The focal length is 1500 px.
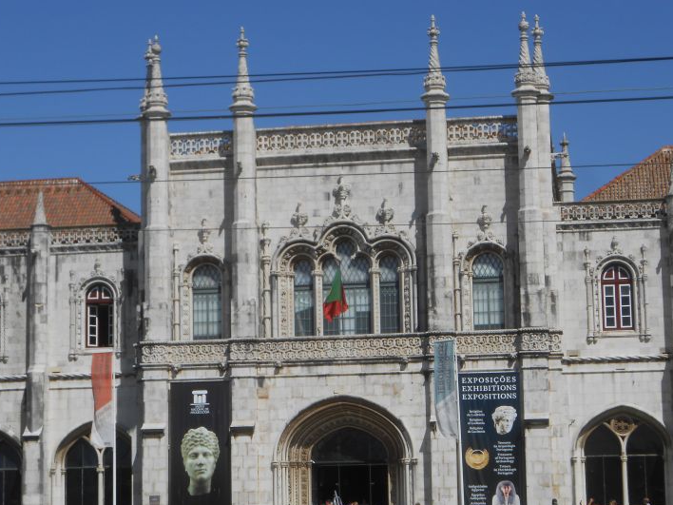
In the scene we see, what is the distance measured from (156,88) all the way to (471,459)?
688 inches

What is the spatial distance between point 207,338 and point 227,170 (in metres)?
6.05

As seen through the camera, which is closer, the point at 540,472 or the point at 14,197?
the point at 540,472

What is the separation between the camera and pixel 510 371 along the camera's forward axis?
50.6 meters

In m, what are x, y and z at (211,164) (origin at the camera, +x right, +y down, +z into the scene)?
(-4.49, -3.17, 53.98)

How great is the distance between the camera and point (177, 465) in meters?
51.9

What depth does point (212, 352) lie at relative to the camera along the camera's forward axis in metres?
52.5

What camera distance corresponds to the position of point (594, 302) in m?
51.7

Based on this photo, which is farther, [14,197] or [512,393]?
[14,197]

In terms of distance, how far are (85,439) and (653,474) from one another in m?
20.2

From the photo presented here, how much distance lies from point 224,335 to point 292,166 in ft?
21.2

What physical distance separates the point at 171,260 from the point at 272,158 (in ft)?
16.7

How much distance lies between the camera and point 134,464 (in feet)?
174

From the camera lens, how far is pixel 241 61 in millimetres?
53588

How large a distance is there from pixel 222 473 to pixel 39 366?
7984 millimetres

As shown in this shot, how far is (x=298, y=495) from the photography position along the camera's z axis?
5221cm

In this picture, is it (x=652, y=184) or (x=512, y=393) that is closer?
(x=512, y=393)

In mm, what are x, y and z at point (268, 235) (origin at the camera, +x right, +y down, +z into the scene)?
(-2413, -607, 53341)

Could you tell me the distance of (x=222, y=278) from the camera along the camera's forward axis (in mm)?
53236

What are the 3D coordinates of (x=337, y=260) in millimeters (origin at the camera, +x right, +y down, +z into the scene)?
(50, 269, 53064)

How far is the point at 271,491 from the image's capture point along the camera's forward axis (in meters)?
51.6
